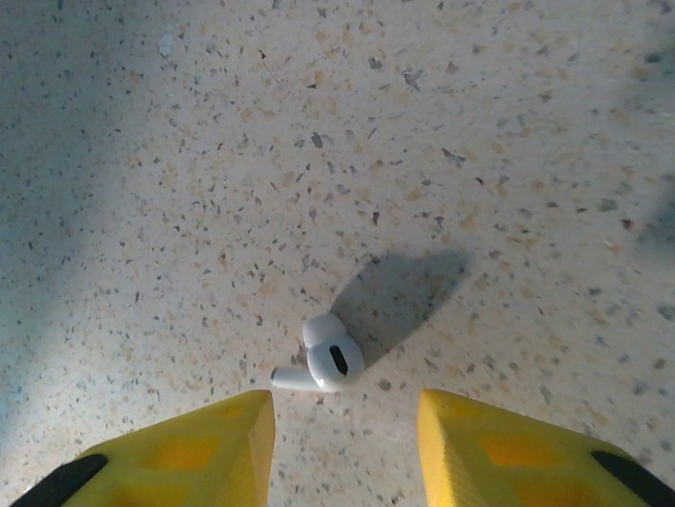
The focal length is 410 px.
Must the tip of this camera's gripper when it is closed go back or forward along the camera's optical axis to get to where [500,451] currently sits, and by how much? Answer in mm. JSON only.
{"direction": "back", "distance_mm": 22}

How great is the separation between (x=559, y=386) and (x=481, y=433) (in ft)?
0.139

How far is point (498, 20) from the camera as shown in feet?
0.326

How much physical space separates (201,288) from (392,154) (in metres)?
0.082

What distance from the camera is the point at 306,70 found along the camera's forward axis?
0.402 ft

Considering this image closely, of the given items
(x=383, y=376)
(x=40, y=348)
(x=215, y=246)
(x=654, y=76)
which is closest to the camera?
(x=654, y=76)

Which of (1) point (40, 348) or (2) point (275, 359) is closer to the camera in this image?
(2) point (275, 359)

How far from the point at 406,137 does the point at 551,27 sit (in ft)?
0.134

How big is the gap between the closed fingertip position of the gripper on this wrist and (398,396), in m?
0.030

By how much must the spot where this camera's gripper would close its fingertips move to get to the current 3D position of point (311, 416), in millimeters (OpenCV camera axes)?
(-10, 16, 38)

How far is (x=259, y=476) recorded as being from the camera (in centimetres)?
8.0

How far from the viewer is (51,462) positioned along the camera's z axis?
19.7cm

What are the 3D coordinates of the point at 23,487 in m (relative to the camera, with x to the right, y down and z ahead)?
(-0.161, 0.117, 0.209)

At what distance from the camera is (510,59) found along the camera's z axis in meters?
0.099

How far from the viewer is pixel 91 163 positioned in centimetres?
16.8

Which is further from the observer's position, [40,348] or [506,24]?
[40,348]

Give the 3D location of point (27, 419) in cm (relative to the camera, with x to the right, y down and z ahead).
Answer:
(-15.5, 8.1, 20.4)

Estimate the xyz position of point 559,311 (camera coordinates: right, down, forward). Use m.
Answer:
(0.053, 0.013, 0.099)

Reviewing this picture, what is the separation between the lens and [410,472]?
0.118 metres

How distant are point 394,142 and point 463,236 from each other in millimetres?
32

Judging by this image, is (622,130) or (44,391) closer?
(622,130)

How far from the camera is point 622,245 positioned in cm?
9.2

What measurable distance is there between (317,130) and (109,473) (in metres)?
0.098

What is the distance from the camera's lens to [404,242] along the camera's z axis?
0.114 metres

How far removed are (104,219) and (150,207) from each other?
0.027 m

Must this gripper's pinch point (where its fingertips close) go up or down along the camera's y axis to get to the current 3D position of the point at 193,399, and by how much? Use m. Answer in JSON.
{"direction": "down", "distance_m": 0.018}

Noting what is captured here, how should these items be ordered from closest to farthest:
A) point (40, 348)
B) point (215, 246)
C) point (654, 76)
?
point (654, 76)
point (215, 246)
point (40, 348)
